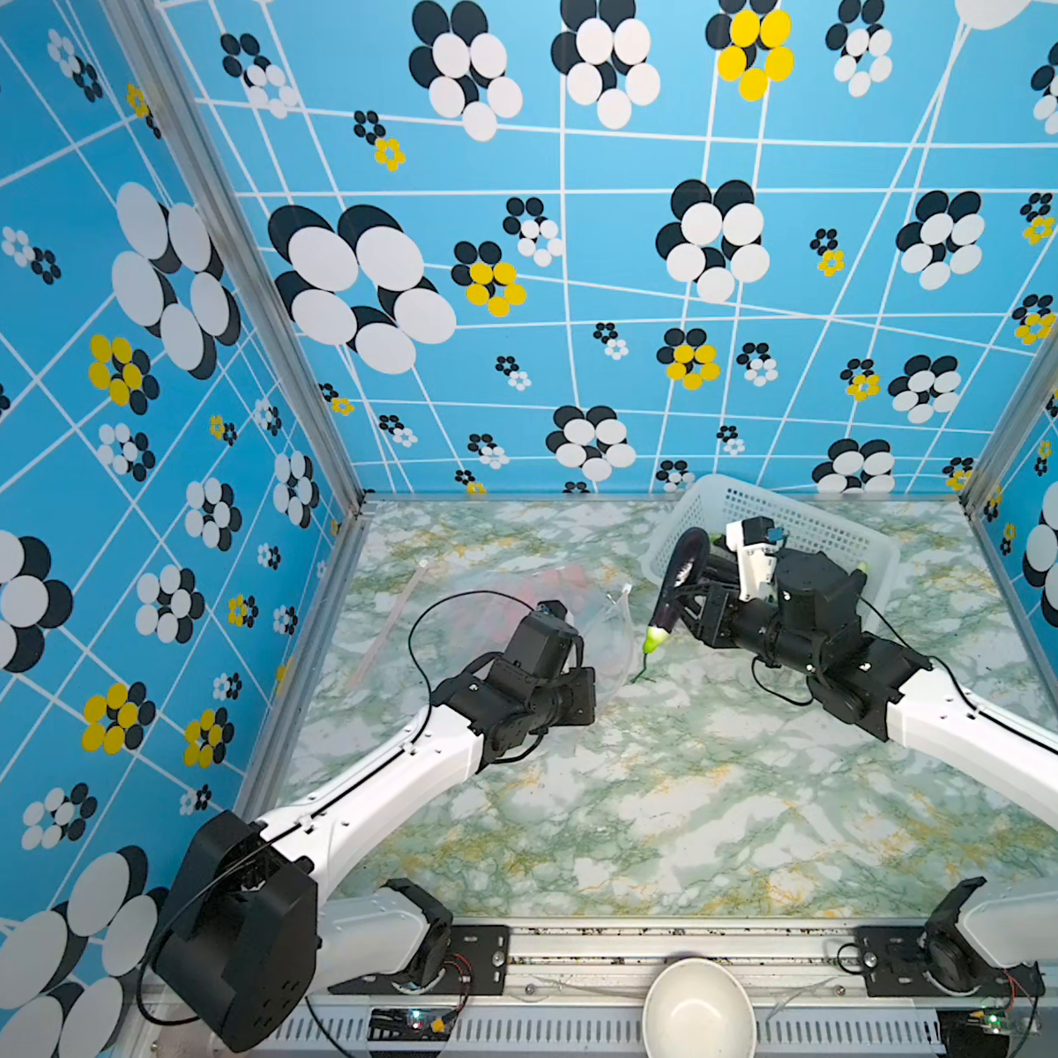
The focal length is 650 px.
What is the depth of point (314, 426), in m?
1.11
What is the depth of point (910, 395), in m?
1.10
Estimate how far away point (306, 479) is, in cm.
111.6
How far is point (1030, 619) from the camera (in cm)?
110.4
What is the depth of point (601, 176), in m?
0.85
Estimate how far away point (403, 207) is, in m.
0.87
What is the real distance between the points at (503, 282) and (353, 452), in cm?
45.6
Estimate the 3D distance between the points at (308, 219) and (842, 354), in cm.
80.8
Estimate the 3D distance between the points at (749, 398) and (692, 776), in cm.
61.8
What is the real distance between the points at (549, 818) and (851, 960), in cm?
40.0
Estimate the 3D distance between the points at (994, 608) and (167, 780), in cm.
120.4
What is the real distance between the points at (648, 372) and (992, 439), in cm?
62.9
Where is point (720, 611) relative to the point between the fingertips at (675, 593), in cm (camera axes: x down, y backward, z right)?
1.2, 10.2, 3.9
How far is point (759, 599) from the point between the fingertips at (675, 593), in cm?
11.1
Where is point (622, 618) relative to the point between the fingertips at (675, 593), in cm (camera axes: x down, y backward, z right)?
4.0, -10.4, -6.5
